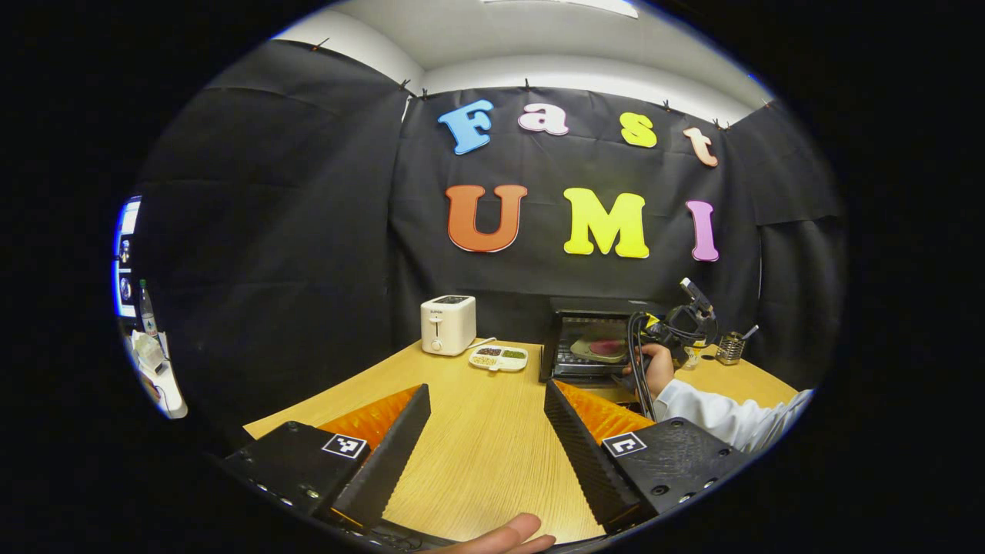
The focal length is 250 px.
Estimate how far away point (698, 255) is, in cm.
70.4
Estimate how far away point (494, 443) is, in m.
0.29
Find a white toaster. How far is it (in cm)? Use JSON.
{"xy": [448, 324], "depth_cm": 61.2}
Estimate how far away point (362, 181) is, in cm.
77.9
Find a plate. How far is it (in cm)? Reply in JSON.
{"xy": [599, 348], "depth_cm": 53.3}
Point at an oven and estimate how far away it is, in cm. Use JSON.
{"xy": [589, 308], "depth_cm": 48.4}
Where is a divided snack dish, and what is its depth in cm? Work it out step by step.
Position in the image: (500, 357)
Endpoints: (469, 358), (528, 358)
Size in pixels = 528 - 469 = 59 px
True size ~ 15.0 cm
Depth = focal length * true size / size in pixels = 250 * 15.0 / 59 = 63.6 cm
